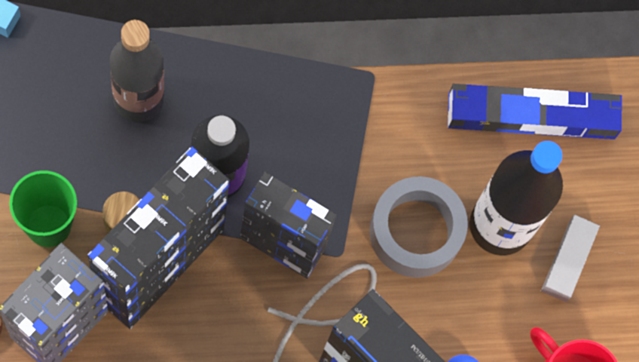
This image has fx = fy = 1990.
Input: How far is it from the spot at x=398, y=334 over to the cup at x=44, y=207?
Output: 1.6 feet
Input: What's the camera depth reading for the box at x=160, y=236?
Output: The depth is 6.8 feet.
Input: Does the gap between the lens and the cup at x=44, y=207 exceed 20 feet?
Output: no
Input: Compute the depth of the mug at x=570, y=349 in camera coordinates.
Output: Somewhere near 7.5 feet.
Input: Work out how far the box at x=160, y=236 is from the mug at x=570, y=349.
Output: About 1.7 feet apart.
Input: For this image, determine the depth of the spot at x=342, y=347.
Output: Roughly 7.0 feet.
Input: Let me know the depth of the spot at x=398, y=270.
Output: It's roughly 7.6 feet from the lens.
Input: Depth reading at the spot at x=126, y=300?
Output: About 7.0 feet.
